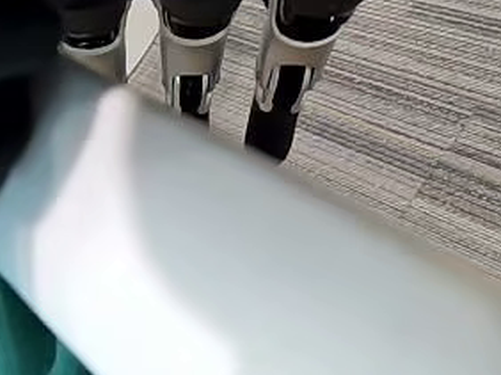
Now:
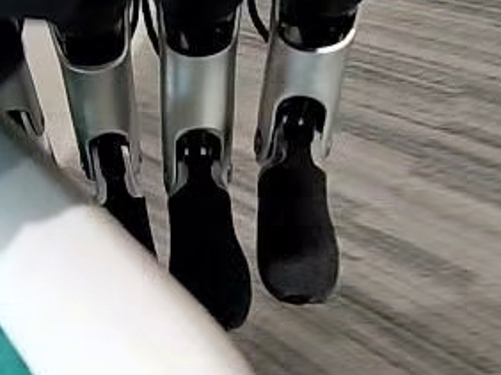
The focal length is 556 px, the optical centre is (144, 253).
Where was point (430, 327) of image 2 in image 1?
hidden
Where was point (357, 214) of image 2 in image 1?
hidden
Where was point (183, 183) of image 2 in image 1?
moved
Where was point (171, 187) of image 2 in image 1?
moved
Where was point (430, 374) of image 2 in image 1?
out of view
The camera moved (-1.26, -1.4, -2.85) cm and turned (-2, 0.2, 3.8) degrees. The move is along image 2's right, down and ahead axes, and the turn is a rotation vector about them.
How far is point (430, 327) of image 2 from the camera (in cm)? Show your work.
Match in image 1: hidden, so can't triangulate
Estimated depth ≈ 55.3 cm
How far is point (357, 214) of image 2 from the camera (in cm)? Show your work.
Match in image 1: hidden, so can't triangulate
Estimated depth ≈ 61.4 cm
